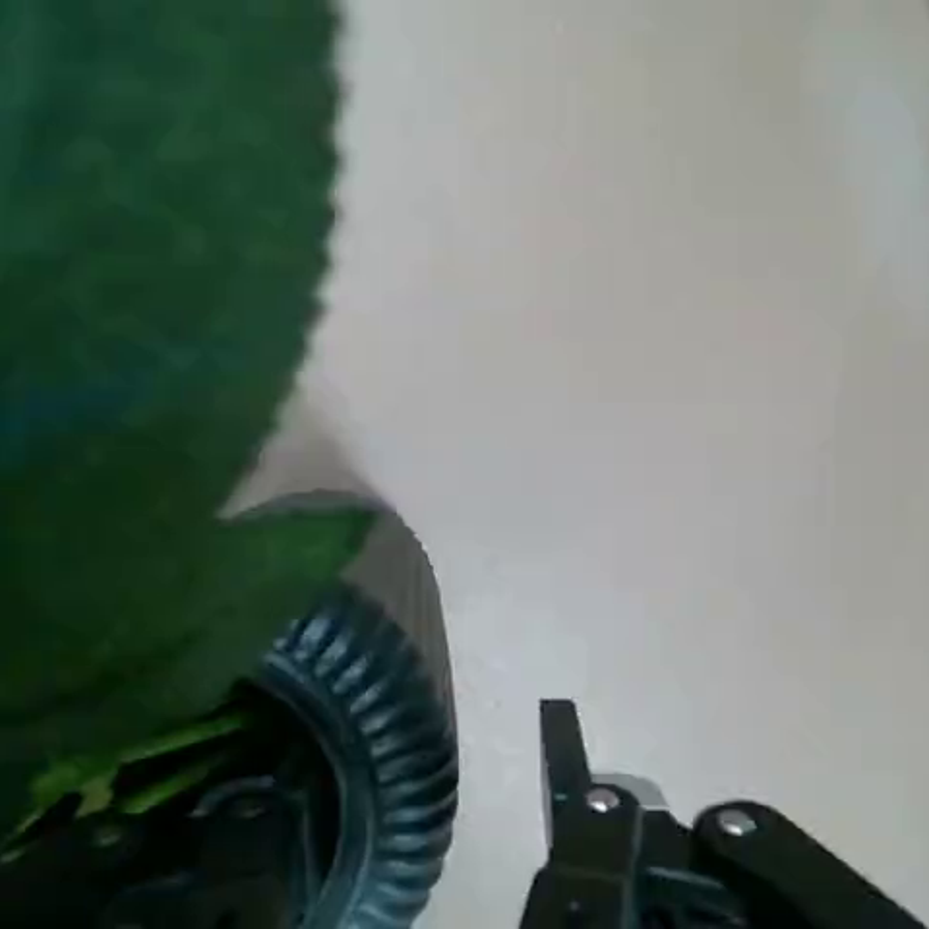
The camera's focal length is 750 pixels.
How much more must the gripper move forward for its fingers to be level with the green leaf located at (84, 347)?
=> 110 mm
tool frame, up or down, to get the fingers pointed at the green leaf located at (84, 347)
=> up
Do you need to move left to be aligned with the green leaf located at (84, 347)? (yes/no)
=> yes
